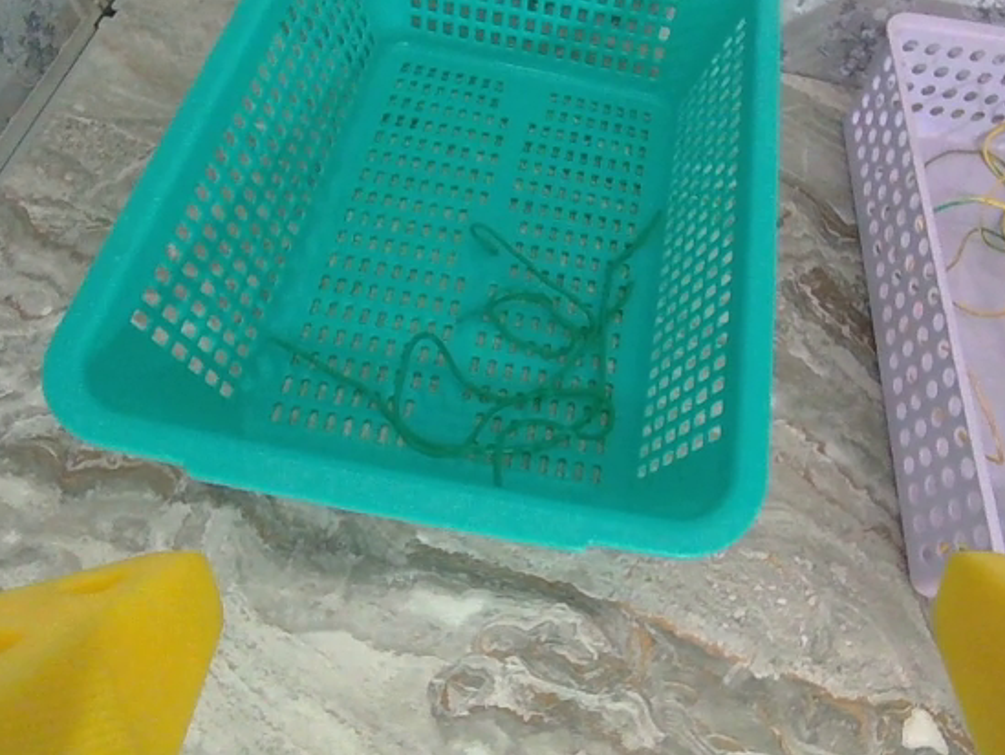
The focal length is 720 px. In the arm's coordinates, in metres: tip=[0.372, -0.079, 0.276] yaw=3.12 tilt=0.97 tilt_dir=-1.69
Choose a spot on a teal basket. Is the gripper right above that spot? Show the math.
Teal basket: pixel (436, 266)
Spot straight below the gripper: (496, 691)
Error right in the image ~ -0.044 m
Error up in the image ~ 0.212 m
Image right, in the arm's axes = (cos(yaw), sin(yaw)) = (cos(3.12), sin(3.12)) = (-1.000, 0.022)
Image up, in the arm's axes = (-sin(yaw), cos(yaw)) = (-0.022, -1.000)
Move = error right * image right + error up * image up = -0.044 * (-1.000, 0.022) + 0.212 * (-0.022, -1.000) = (0.039, -0.213) m
New position = tip + move = (0.372, -0.079) + (0.039, -0.213) = (0.411, -0.292) m
Length of the move = sqrt(0.039**2 + (-0.213)**2) = 0.217 m
Lined up (within 0.02 m)? 0.217 >= 0.02, so no
